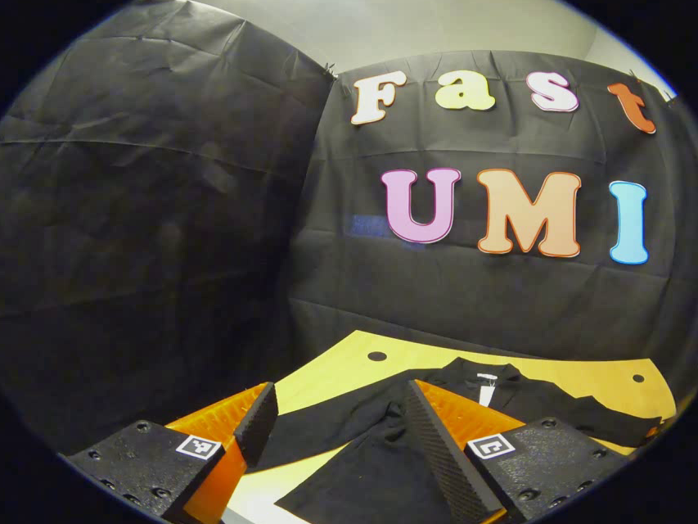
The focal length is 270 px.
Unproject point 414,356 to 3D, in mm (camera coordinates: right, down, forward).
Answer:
(178, 290, 643)

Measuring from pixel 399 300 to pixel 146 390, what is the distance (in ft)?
2.959

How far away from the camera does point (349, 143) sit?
40.51 inches

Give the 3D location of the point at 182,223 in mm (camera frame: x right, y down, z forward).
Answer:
(-451, -119, 589)

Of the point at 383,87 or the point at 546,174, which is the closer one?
the point at 546,174

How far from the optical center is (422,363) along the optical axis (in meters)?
0.608

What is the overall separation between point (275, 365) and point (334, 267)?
22.13 inches

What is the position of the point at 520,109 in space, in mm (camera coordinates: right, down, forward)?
(627, -629, 624)

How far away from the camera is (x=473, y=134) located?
0.747 m

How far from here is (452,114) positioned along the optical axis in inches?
30.66

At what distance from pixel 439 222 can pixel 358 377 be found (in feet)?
2.042

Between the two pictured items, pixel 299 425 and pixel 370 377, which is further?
pixel 370 377

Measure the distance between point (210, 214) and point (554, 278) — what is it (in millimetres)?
1069

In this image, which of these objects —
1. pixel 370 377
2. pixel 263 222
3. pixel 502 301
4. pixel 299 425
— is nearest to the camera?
pixel 299 425

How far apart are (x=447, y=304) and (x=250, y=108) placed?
1.041 metres

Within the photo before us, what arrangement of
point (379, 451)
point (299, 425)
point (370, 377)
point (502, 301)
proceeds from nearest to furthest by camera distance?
point (379, 451), point (299, 425), point (370, 377), point (502, 301)

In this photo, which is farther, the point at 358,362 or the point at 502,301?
the point at 502,301

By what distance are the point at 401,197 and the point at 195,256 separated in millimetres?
734

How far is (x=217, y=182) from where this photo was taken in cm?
67.7

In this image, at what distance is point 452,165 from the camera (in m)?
0.805

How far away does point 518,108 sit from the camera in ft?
2.059

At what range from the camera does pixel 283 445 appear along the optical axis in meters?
0.309

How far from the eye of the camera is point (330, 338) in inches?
42.41
